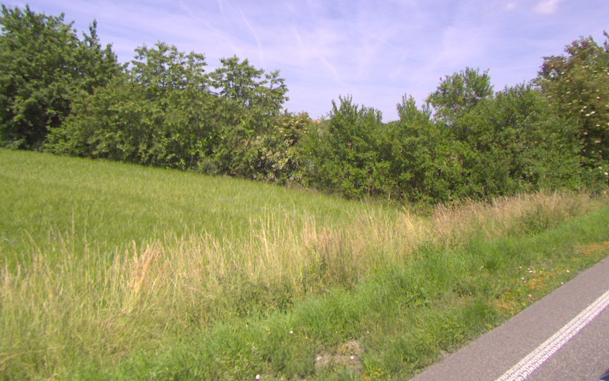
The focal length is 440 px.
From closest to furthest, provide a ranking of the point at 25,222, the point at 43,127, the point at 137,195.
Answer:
the point at 25,222 < the point at 137,195 < the point at 43,127

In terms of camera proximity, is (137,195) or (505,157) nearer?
(137,195)

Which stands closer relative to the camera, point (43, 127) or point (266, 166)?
point (266, 166)

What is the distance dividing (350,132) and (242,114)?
543cm

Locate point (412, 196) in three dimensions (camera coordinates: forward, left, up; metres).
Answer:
(20.34, -4.68, -0.22)

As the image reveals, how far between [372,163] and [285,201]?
5.15 meters

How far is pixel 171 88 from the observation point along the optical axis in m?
22.4

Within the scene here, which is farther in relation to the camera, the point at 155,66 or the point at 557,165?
the point at 155,66

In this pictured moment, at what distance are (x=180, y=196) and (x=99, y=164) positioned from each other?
9.38 m

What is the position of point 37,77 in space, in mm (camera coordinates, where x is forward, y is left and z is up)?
(25607, 16558, 6721)

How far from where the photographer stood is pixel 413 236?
32.1 feet

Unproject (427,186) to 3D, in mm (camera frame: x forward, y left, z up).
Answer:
(19168, -5055, 205)

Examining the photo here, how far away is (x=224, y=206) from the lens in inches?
559

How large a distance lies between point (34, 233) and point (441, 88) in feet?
60.5

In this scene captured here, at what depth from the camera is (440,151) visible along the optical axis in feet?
61.9

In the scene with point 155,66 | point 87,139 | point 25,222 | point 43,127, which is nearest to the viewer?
point 25,222

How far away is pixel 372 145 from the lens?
20.3 meters

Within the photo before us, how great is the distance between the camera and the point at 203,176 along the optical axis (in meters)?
20.1

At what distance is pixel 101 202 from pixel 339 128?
39.7 ft

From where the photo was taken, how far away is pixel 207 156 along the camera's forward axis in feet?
73.5

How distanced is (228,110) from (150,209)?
11.5 m

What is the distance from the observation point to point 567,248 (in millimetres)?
8331

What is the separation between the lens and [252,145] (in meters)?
22.2
